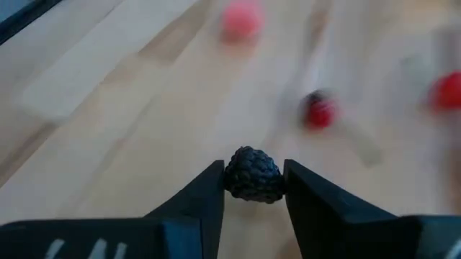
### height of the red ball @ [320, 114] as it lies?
15 millimeters

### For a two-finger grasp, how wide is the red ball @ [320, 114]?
17 millimeters

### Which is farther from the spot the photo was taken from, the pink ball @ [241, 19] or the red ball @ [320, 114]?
The pink ball

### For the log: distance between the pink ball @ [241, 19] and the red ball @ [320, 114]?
88 millimeters

